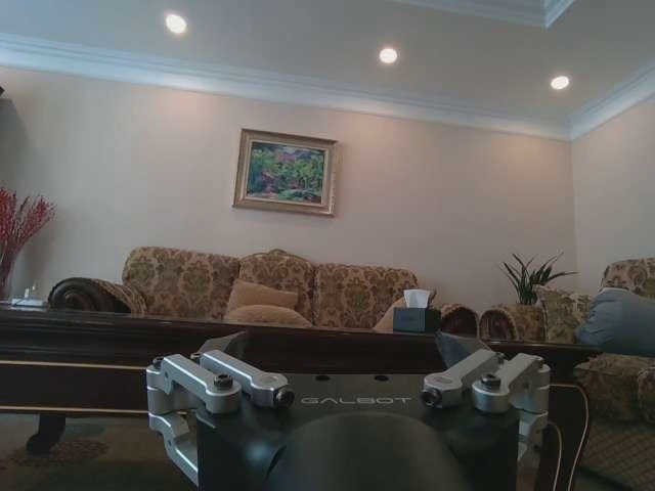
- Looking at this photo, what's the depth of point [305, 310]?
- 9.0 feet
- How far from the camera would you say point [146, 210] is?
- 9.9 feet
- Point [492, 333]: less than 10 feet from camera?
- yes
- Tell me how far into the scene point [484, 237] sits, measured from the camera.
- 11.1 feet
- Point [246, 199] — depth?
- 10.3 feet
- Is point [200, 215] out past 25 feet from the camera?
- no
- What is the distance between point [83, 44] and point [305, 310], measured point to point?
- 8.8 feet
- Judging from the image, how far is point [246, 199] from point [484, 237]?
- 6.6 feet
